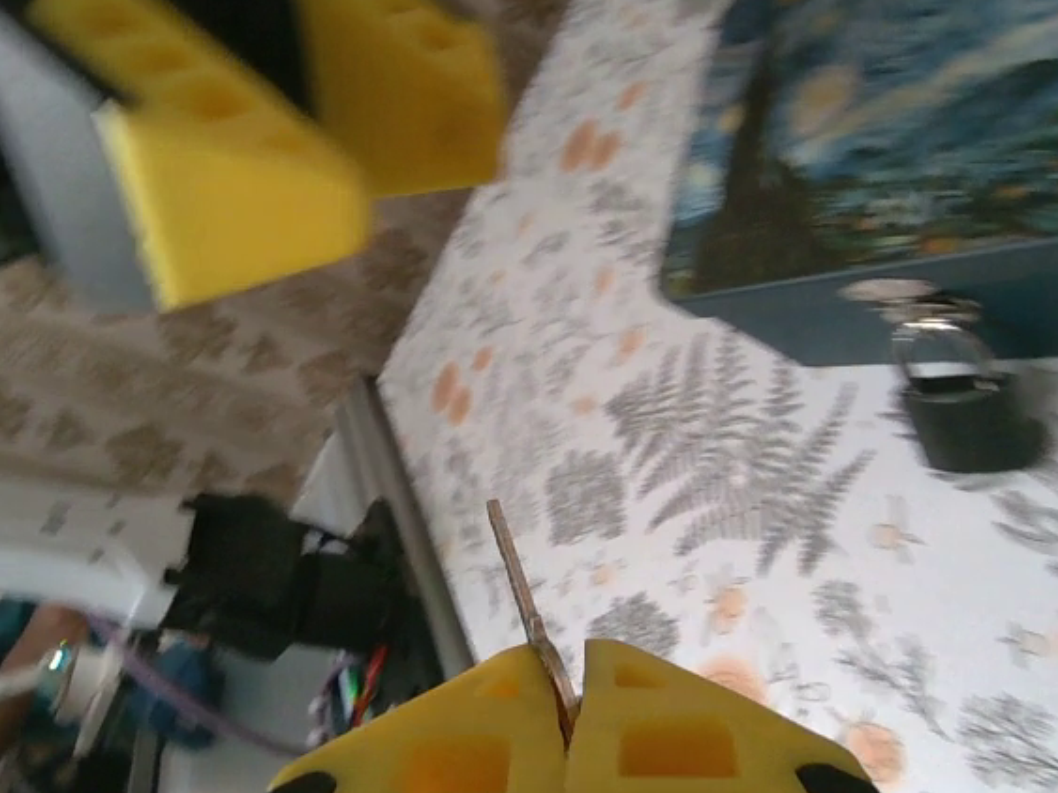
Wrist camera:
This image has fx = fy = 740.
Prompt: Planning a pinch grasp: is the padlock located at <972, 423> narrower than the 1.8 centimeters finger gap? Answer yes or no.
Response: No.

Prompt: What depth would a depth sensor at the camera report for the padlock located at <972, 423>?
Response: ~20.4 centimeters.

